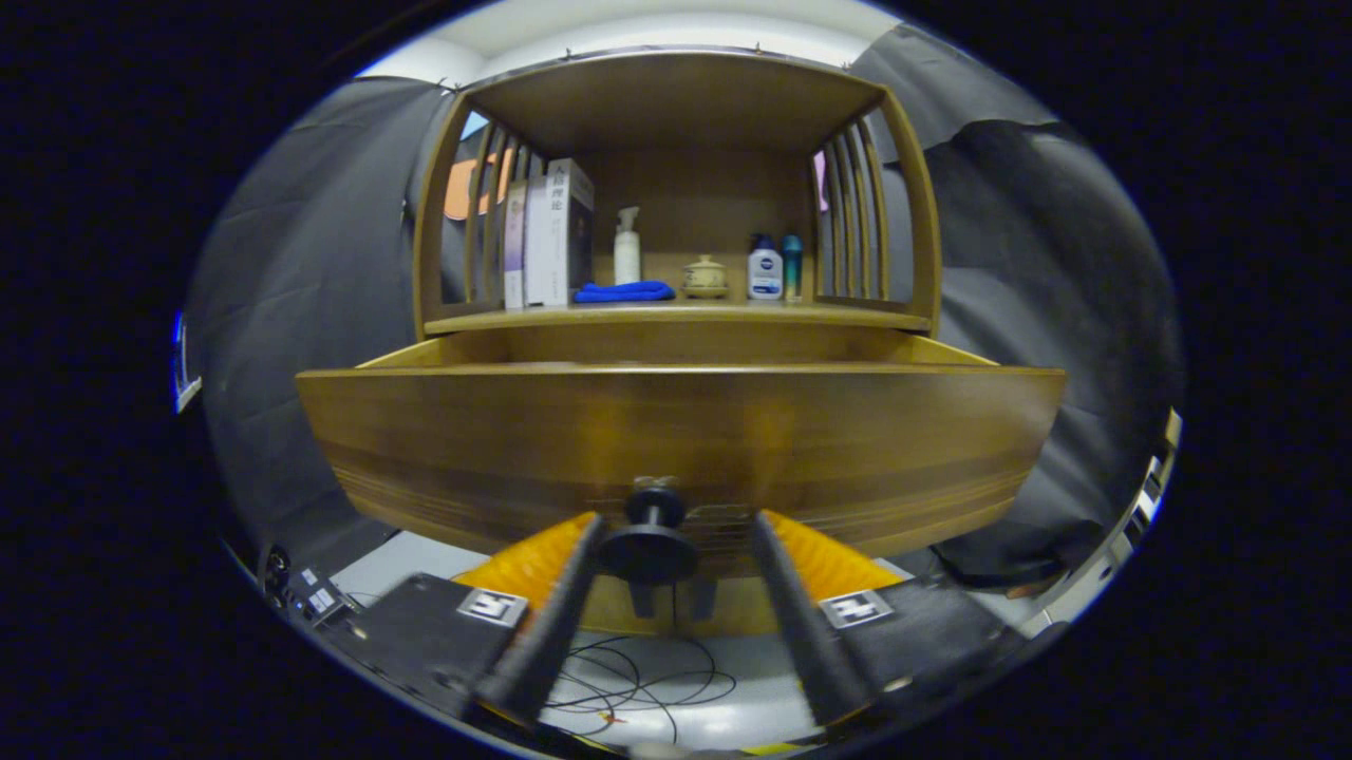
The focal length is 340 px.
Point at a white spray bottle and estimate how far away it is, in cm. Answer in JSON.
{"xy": [627, 246], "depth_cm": 53.5}
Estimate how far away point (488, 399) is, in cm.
12.7
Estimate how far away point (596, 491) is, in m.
0.14
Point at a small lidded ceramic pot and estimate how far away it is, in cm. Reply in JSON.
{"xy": [705, 276], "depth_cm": 52.2}
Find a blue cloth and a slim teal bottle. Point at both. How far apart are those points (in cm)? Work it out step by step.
Blue cloth: at (625, 291), depth ≈ 46.7 cm
Slim teal bottle: at (793, 267), depth ≈ 56.8 cm
Gap in the image plane ≈ 29.9 cm
Depth gap = 56.8 − 46.7 = 10.1 cm
Straight-line distance = √(gap in the image plane² + depth gap²) = √(29.9² + 10.1²) = 31.6 cm
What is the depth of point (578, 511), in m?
0.15
